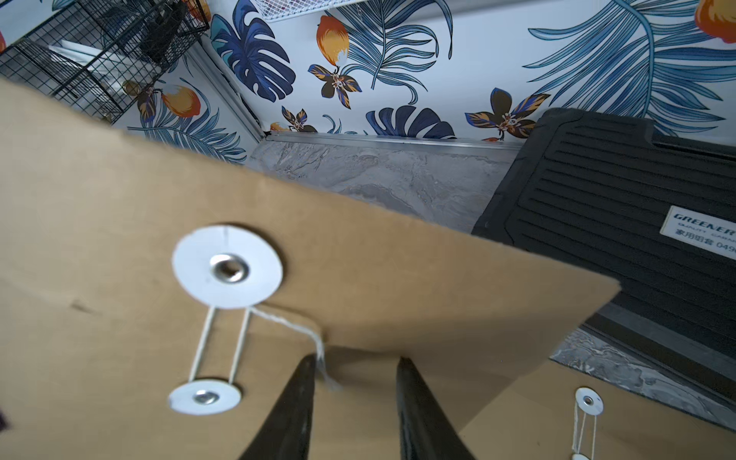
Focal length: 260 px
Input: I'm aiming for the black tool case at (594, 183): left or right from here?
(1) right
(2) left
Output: 1
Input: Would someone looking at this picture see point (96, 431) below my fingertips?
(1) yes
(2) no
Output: 1
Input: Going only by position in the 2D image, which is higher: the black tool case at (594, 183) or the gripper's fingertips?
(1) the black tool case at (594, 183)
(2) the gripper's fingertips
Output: 1
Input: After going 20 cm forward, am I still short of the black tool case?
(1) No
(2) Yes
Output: 2
